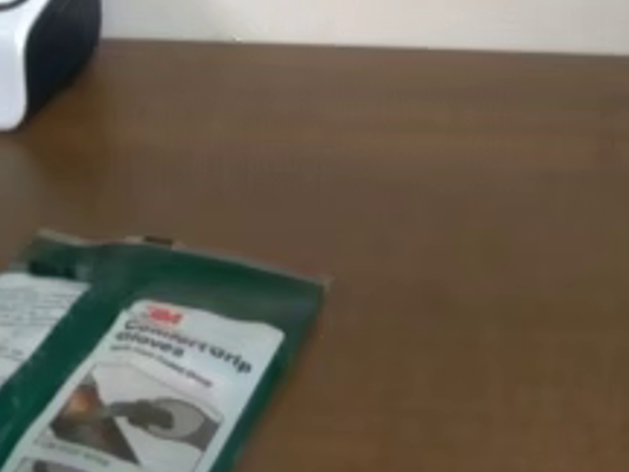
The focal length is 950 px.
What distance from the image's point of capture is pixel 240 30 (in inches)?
24.92

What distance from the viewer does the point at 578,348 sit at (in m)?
0.374

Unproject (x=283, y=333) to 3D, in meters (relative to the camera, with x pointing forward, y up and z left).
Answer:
(0.375, -0.037, 0.012)

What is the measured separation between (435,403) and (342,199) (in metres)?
0.146

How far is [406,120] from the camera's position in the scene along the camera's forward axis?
53.6cm

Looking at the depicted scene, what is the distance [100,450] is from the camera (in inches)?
12.28

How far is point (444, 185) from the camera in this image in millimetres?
477

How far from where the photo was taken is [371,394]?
0.354 metres

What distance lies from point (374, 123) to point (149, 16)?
0.649 feet

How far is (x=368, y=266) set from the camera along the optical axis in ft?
1.381

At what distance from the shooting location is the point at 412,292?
1.326 feet

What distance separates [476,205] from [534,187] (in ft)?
0.115

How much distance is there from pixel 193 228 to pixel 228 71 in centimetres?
17.7

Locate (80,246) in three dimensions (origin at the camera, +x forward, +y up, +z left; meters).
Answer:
(0.436, -0.004, 0.107)

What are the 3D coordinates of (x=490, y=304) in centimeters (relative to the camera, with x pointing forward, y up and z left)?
(39.8, -2.8, -7.4)

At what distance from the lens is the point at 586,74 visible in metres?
0.585
